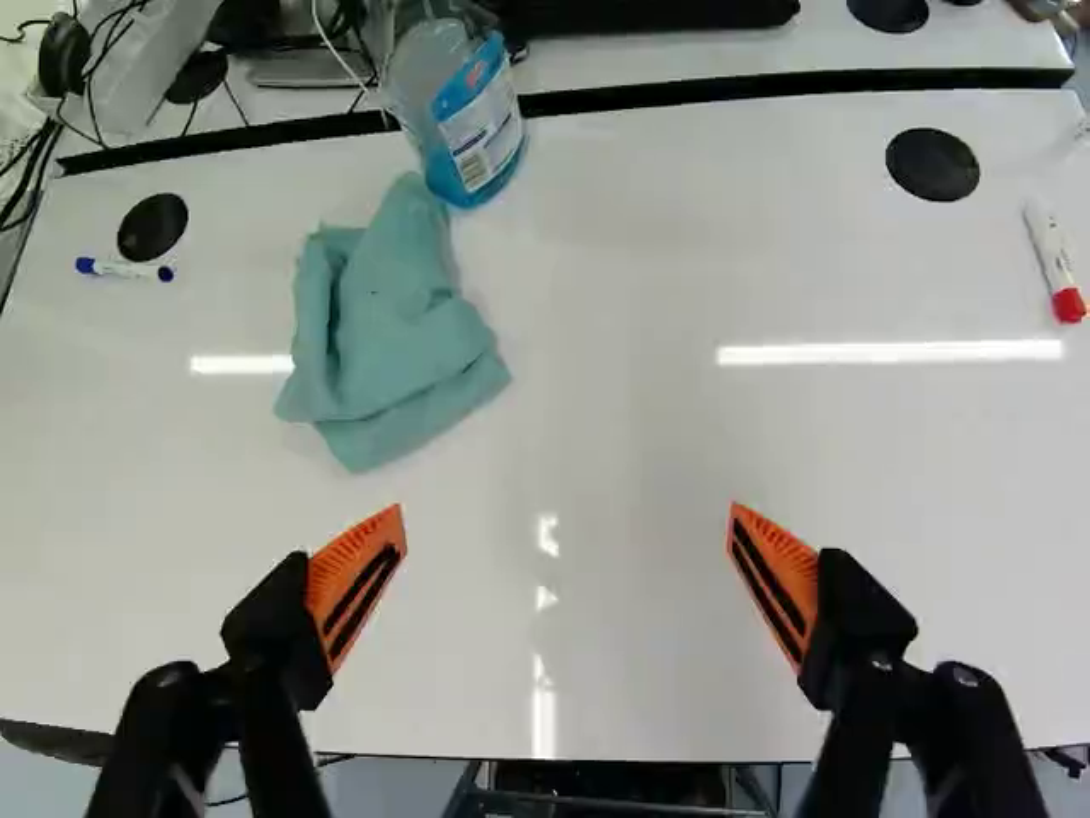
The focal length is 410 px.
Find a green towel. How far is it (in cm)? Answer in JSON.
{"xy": [395, 358], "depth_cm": 33.6}
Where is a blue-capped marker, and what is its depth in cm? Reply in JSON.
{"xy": [130, 273], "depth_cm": 42.4}
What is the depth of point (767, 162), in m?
0.405
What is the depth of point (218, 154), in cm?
46.2
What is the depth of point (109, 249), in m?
0.442
